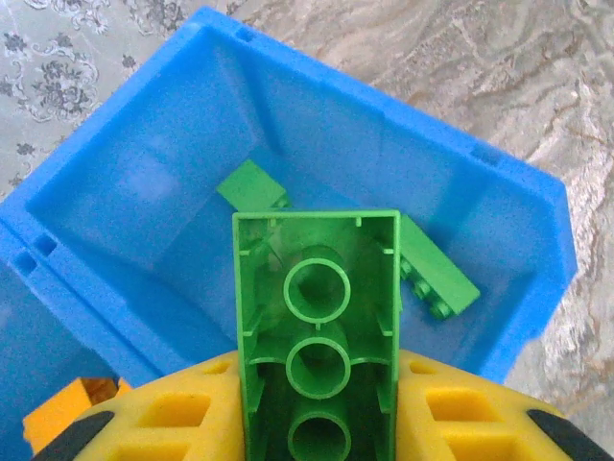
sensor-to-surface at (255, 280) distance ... 8.2 cm
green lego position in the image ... (317, 288)
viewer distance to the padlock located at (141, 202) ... not in view
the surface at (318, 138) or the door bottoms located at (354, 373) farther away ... not in frame
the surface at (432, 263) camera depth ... 21.9 cm
